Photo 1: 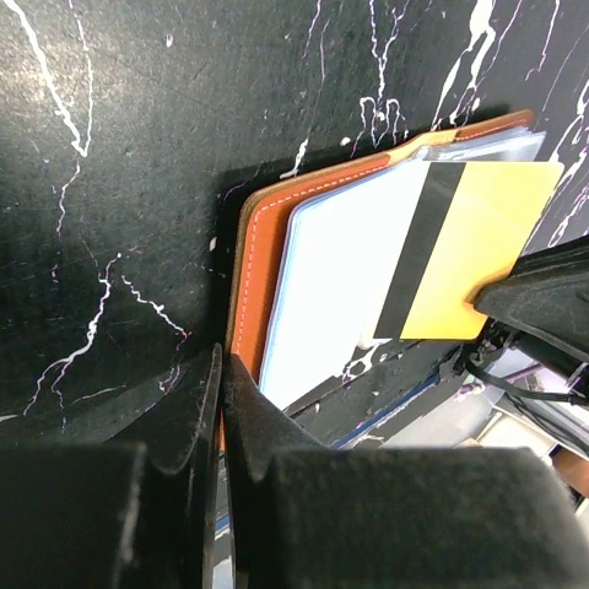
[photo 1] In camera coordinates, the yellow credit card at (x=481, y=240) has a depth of 179 mm.
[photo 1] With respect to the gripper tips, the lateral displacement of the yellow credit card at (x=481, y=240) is 97 mm right.
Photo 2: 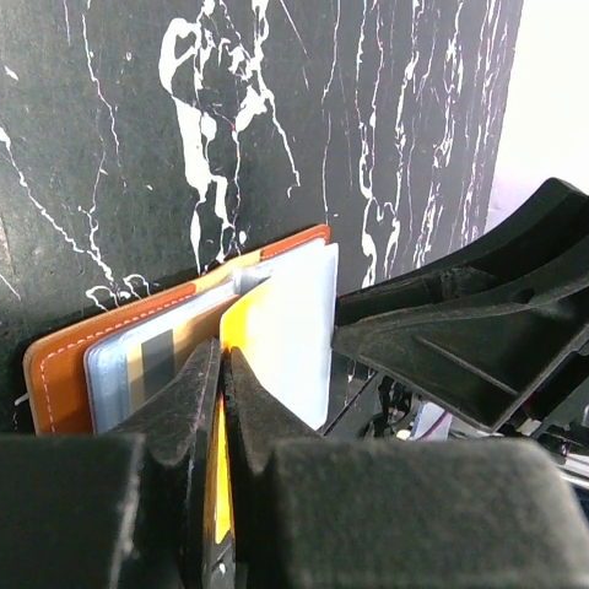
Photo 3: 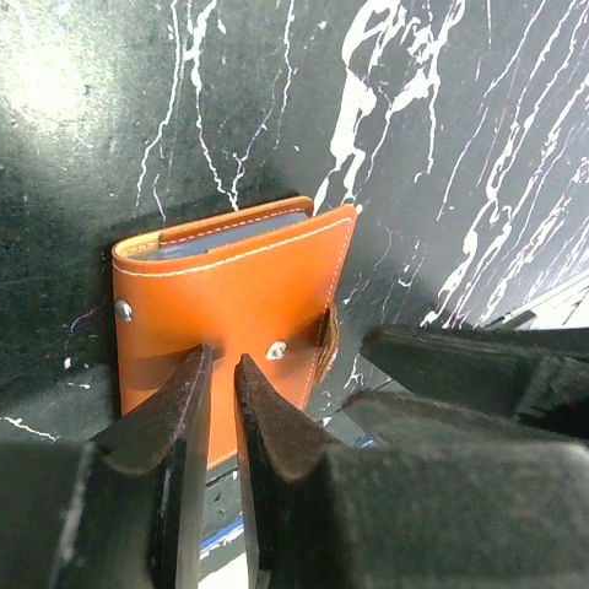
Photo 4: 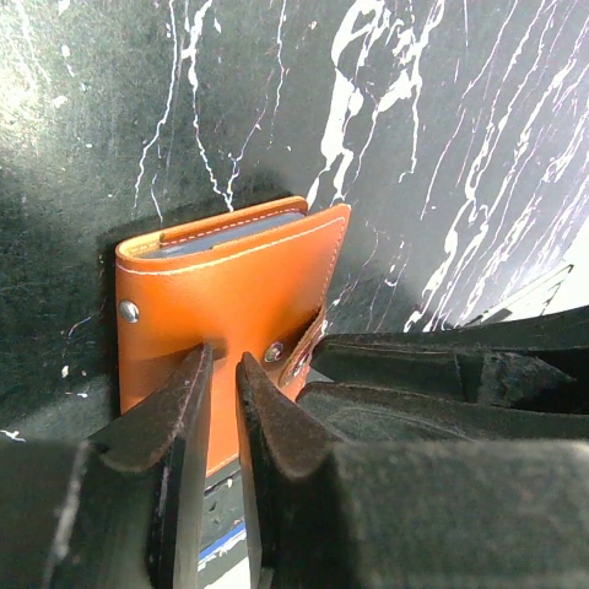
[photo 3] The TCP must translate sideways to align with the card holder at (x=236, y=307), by 5 mm right.
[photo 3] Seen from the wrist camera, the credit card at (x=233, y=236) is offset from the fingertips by 4 mm right.
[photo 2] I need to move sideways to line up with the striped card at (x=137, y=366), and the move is 23 mm left.
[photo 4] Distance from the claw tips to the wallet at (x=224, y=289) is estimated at 27 mm.
